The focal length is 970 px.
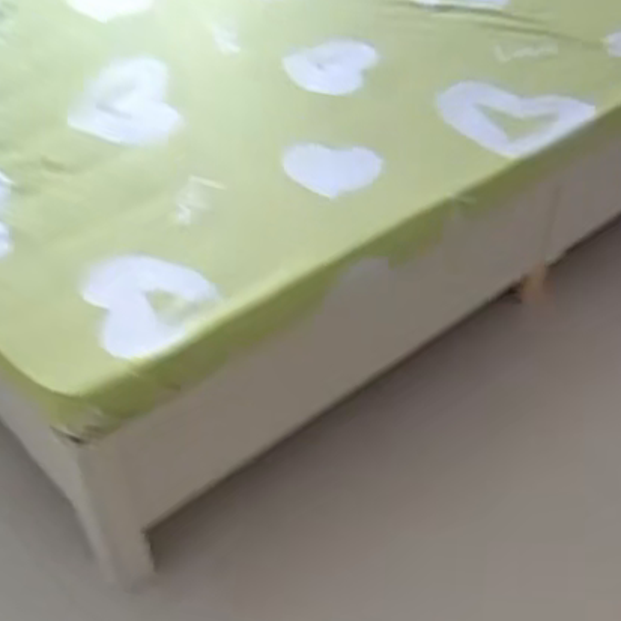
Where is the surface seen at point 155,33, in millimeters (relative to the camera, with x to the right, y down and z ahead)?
(-228, -406, 1505)

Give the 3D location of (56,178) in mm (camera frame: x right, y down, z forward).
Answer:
(-344, -175, 1361)

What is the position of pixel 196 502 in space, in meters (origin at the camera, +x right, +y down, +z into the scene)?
(-0.170, 0.291, 1.438)

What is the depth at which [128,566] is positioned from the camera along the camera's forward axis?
1.393 metres

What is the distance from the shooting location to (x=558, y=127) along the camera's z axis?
1468 mm

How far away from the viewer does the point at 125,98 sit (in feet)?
4.682

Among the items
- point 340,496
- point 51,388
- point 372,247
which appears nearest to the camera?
point 51,388

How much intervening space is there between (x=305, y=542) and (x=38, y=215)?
66.4cm

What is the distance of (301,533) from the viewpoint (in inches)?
61.46

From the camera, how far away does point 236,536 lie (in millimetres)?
1503

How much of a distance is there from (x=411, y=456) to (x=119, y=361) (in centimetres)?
65.4

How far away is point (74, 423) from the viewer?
1115 mm

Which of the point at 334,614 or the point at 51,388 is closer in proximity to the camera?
the point at 51,388

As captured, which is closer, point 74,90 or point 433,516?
point 74,90

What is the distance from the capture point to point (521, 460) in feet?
5.650

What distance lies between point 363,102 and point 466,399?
1.771ft

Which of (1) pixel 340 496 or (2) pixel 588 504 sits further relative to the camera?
(2) pixel 588 504

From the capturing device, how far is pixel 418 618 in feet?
5.449

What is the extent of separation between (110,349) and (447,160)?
54.6 cm

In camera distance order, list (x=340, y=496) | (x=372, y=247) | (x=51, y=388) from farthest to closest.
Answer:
1. (x=340, y=496)
2. (x=372, y=247)
3. (x=51, y=388)

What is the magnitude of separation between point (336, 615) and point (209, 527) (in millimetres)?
297

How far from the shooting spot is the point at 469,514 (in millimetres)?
1695

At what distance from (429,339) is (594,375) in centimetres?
37.7
